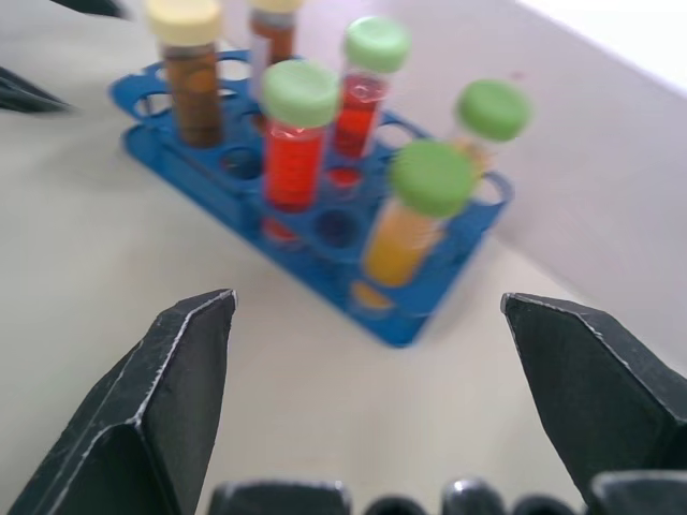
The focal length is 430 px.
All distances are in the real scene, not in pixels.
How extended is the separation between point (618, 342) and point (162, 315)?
3.13 inches

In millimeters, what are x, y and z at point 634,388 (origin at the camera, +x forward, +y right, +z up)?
(62, 44, -19)

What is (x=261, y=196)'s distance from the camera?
0.24 meters

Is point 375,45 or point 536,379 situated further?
point 375,45

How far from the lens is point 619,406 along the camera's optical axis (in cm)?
6.5

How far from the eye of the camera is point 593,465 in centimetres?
7.0

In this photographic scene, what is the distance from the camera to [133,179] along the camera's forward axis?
0.961ft

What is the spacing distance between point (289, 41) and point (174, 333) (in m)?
0.23

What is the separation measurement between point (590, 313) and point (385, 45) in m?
0.18

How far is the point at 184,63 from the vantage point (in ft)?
0.70

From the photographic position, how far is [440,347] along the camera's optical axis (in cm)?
26.3

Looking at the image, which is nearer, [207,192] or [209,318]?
[209,318]

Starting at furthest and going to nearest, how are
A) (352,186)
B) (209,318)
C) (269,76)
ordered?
(352,186), (269,76), (209,318)

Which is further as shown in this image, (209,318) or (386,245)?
(386,245)

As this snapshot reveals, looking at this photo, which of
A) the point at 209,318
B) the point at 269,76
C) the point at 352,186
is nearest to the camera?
the point at 209,318

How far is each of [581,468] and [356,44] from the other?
205mm

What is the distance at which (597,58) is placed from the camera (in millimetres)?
442

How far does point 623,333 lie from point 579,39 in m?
0.50

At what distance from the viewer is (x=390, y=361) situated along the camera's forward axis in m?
0.25

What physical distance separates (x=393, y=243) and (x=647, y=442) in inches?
5.67

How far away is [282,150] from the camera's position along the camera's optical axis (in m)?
0.20

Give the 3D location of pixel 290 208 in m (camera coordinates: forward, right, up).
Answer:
(0.232, -0.026, 0.027)

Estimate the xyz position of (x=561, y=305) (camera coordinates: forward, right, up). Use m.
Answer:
(0.082, 0.044, -0.009)
